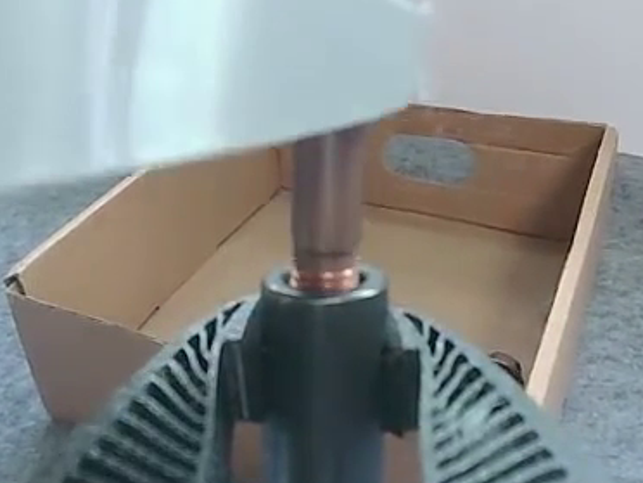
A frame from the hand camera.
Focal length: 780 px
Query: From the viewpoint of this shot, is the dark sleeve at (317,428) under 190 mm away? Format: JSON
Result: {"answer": true}
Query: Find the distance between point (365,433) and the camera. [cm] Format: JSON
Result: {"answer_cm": 11.8}
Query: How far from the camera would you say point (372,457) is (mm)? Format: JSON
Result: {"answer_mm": 121}
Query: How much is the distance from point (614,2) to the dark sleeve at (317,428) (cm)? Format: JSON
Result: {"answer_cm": 40.0}
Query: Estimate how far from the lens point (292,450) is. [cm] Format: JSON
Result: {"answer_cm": 11.8}
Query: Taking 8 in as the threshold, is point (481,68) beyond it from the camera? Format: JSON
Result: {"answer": true}
